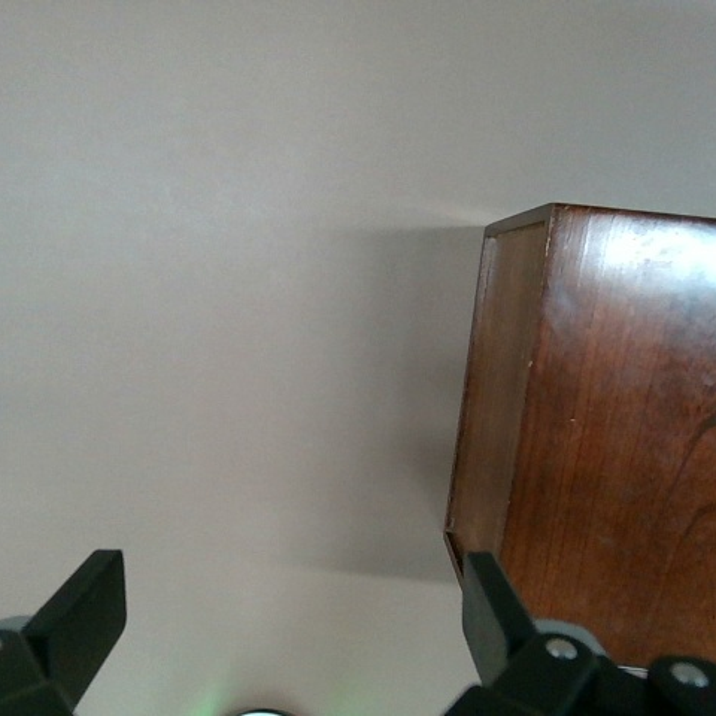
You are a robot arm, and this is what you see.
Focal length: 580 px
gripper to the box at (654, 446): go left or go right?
Right.
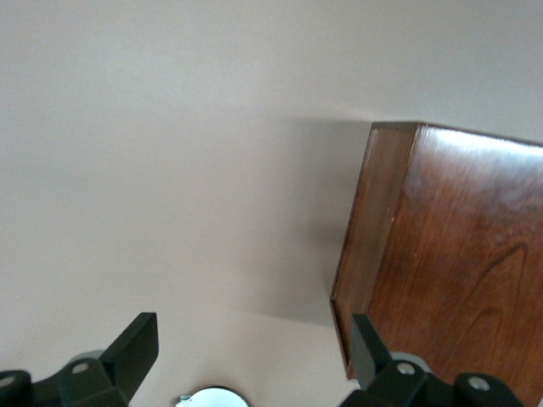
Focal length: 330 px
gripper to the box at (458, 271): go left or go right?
Right.
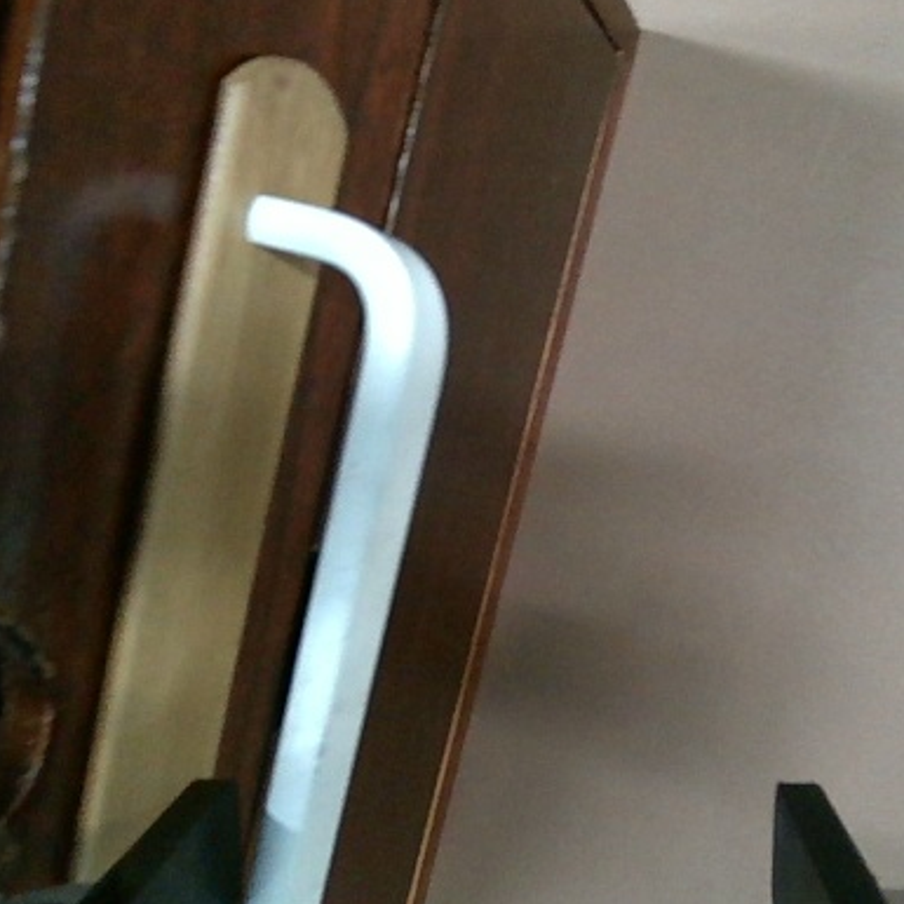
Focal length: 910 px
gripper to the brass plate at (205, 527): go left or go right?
Left.
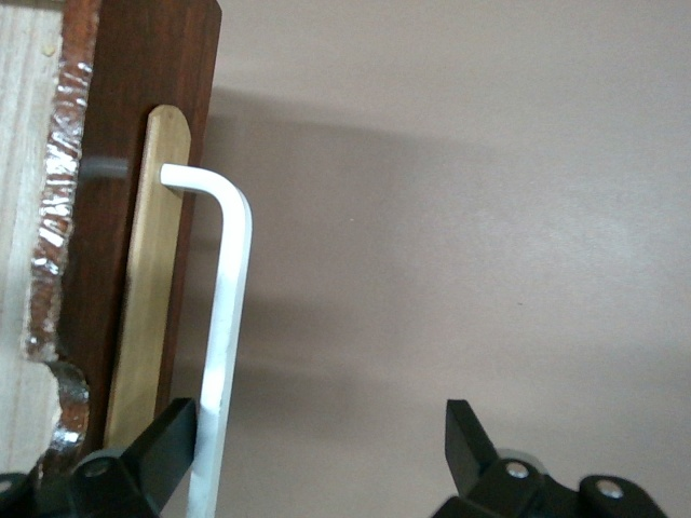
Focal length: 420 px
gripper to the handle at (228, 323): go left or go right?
Left.
